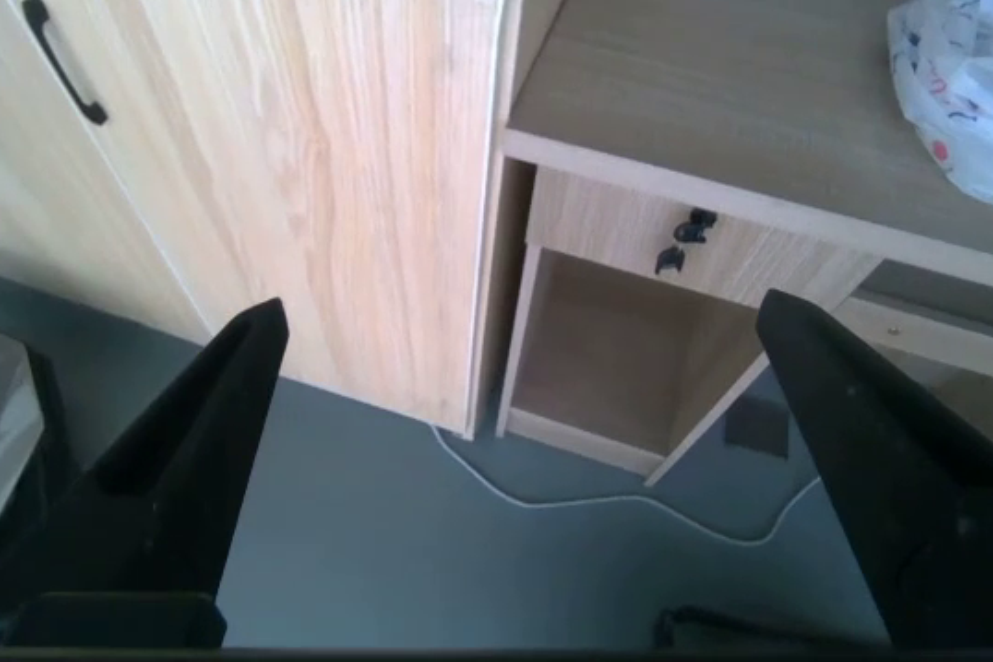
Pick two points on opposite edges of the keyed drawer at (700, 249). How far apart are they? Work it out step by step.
Actual size ≈ 28.6 cm
Opposite edges: (532, 201), (839, 289)
Size in pixels = √((839 - 532)² + (289 - 201)²) = 319 px
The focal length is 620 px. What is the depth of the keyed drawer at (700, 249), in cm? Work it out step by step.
Depth = focal length · actual size / size in pixels = 620 · 28.6 / 319 = 55.6 cm
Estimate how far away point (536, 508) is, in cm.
105.5
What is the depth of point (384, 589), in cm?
96.8
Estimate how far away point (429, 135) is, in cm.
51.3
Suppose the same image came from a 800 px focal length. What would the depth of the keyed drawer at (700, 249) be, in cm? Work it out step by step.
Depth = focal length · actual size / size in pixels = 800 · 28.6 / 319 = 71.7 cm
